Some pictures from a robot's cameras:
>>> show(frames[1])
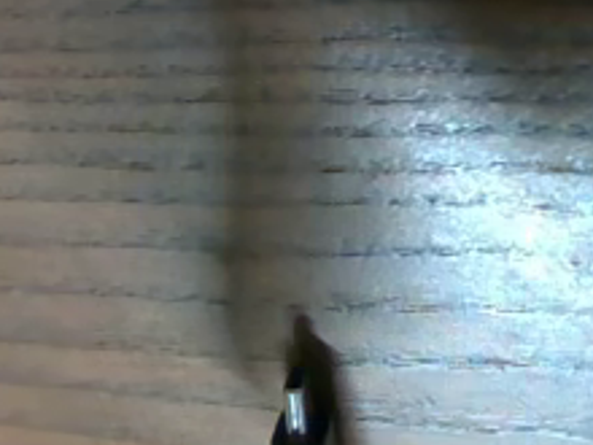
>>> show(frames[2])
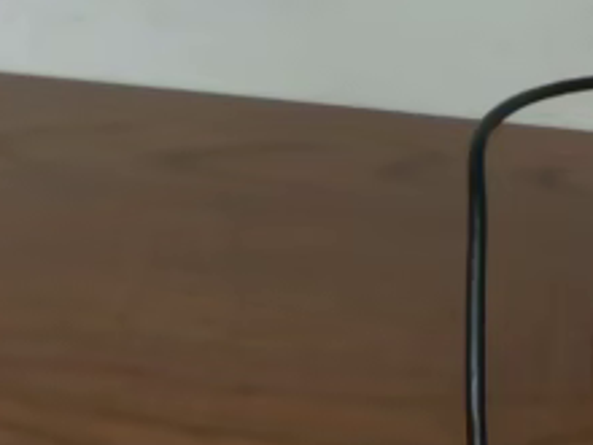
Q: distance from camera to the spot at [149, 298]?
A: Measured from the camera, the spot at [149, 298] is 16.5in away.
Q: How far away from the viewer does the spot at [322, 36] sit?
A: The spot at [322, 36] has a depth from the camera of 23.7in.
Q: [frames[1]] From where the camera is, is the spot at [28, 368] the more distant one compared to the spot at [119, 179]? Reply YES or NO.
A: YES.
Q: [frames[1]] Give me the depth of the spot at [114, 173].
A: The spot at [114, 173] has a depth from the camera of 3.9in.
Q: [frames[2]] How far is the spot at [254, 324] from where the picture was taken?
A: Measured from the camera, the spot at [254, 324] is 15.8in away.
